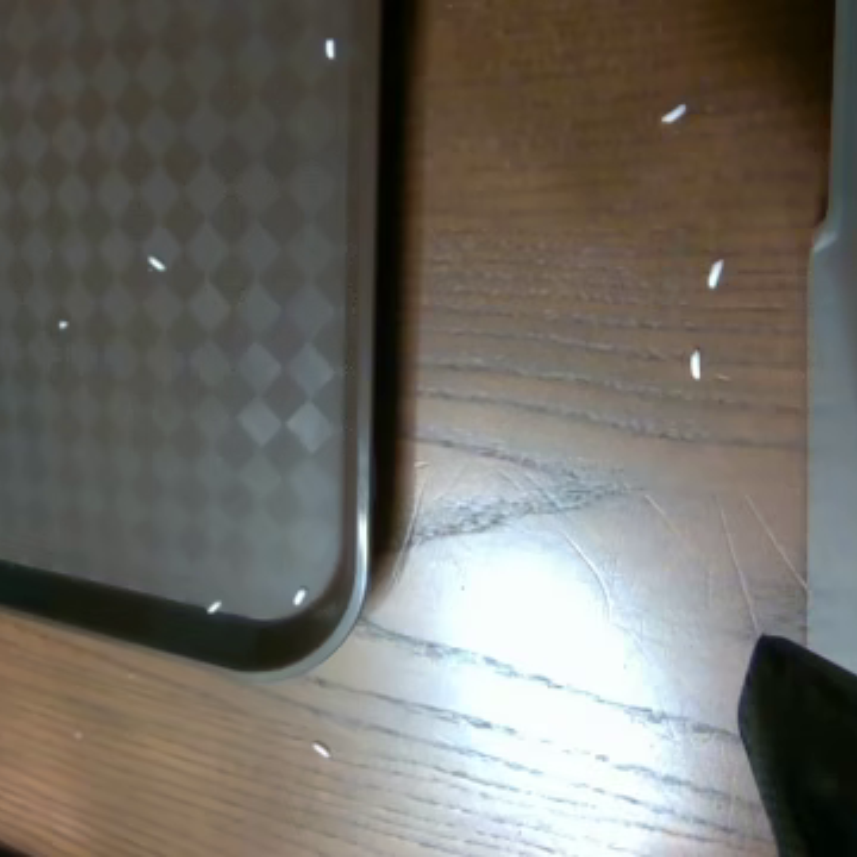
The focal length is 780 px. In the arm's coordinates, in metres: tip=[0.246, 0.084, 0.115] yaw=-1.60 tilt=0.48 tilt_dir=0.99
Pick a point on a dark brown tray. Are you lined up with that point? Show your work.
Dark brown tray: at (89, 165)
Where the gripper would land: (545, 473)
Gap right in the picture ≈ -0.150 m
Gap up in the picture ≈ 0.088 m
Picture right, in the arm's axes = (cos(yaw), sin(yaw)) = (cos(-1.60), sin(-1.60)) = (-0.029, -1.000)
Picture up, in the arm's axes = (-sin(yaw), cos(yaw)) = (1.000, -0.029)
Move = gap right · picture right + gap up · picture up = -0.150 · (-0.029, -1.000) + 0.088 · (1.000, -0.029) = (0.092, 0.147) m
Goal = tip + move = (0.246, 0.084) + (0.092, 0.147) = (0.338, 0.231) m
Distance to move = √(0.092² + 0.147²) = 0.173 m
Lined up (within 0.02 m)? 0.173 ≥ 0.02, so no
